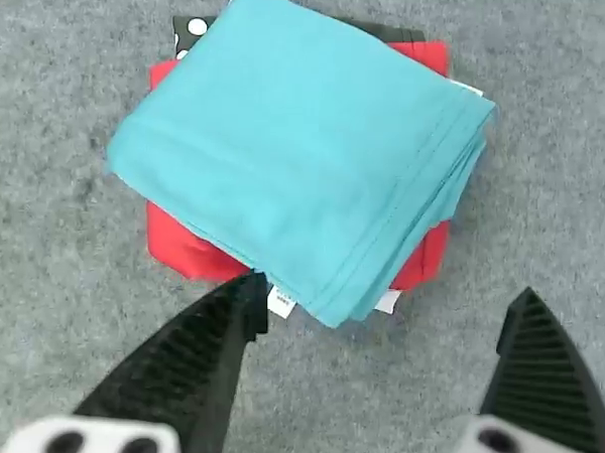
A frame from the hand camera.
How far is it from the grey table at [62, 290] over to the red shirt at [176, 244]? Answer in millimetres. Roughly is fine.

109

How much distance separates the camera from the point at [386, 264]? Answer in millimetres. Roughly is fine.

226

Less than 400 mm between the lens and the red shirt at [176, 244]?

Yep.

Could you check if the point at [525, 155] is closer to the camera than 670 mm?

Yep.

Distance of the grey table at [62, 290] from the lens? Answer in millimetres. Roughly is fine.

287

Find the distance between the point at [87, 427] and the camera. Answer in millimetres. Roughly is fine.

76

